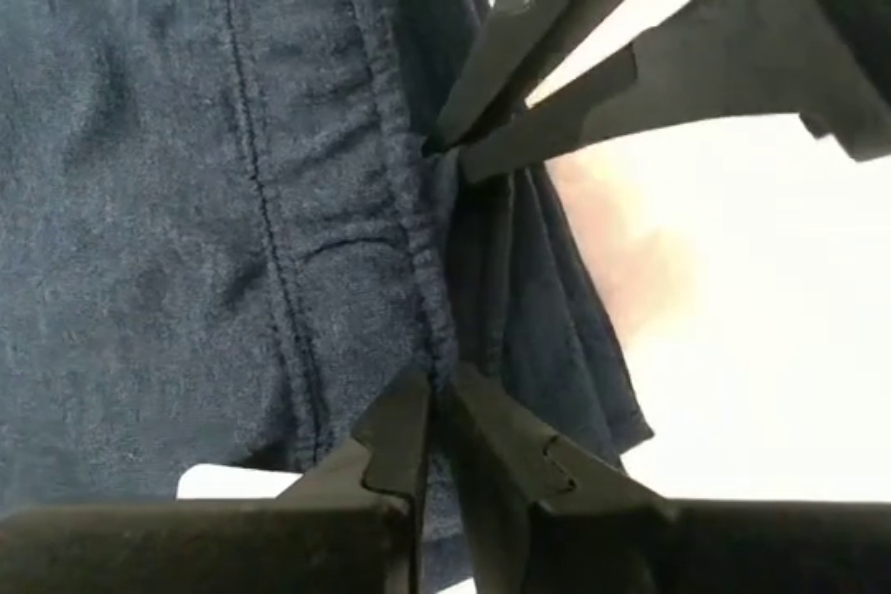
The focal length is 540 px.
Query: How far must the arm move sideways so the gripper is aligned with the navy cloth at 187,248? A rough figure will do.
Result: 5 centimeters to the left
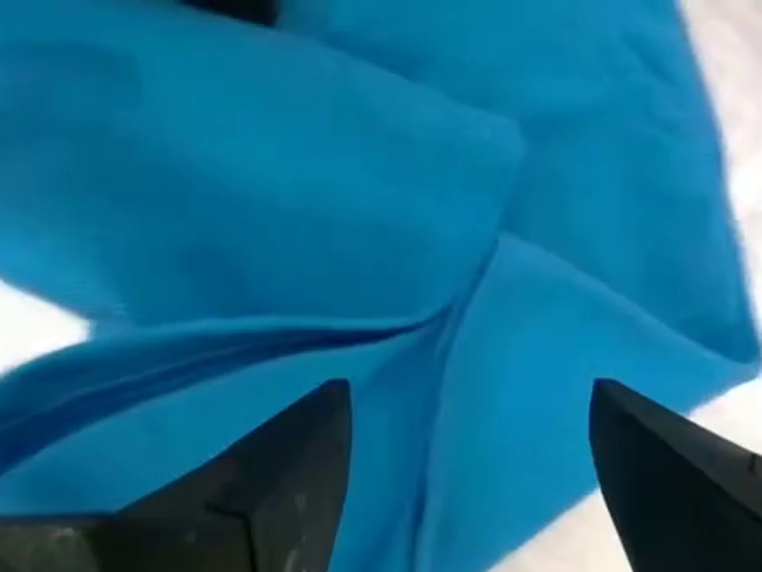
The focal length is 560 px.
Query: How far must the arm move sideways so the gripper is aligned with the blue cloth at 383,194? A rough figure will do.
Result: 2 centimeters to the left
